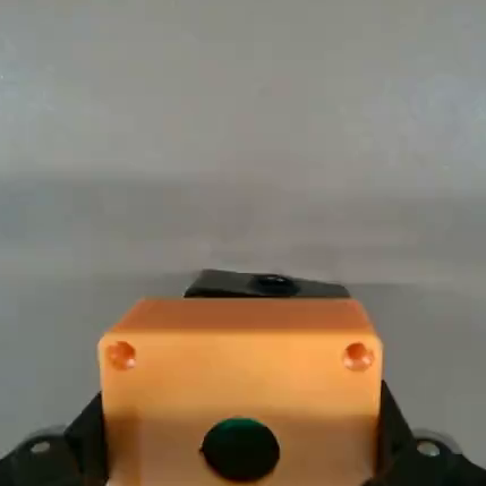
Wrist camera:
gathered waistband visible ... No.
